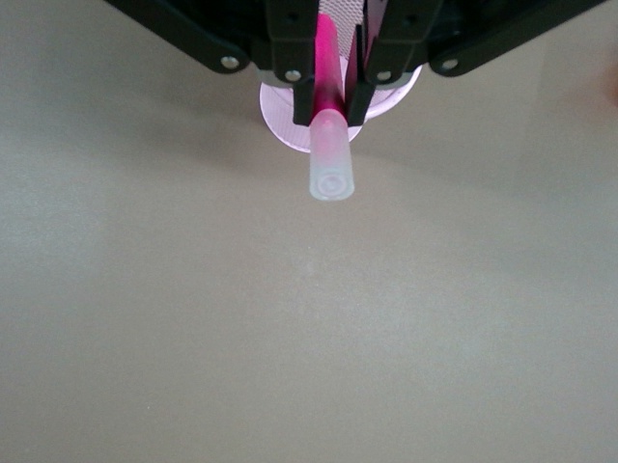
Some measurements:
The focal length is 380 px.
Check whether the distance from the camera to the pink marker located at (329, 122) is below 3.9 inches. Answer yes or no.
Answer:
no
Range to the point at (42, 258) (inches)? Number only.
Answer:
10.2
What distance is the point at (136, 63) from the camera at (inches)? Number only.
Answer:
10.5
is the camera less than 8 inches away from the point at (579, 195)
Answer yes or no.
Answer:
no
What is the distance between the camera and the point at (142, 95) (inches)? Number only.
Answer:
10.5
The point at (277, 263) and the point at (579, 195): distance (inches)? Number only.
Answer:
10.0
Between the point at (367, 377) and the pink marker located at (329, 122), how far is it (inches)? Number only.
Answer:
8.4
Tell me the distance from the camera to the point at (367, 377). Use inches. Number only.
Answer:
11.2
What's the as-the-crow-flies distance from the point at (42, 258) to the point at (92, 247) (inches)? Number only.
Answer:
1.3
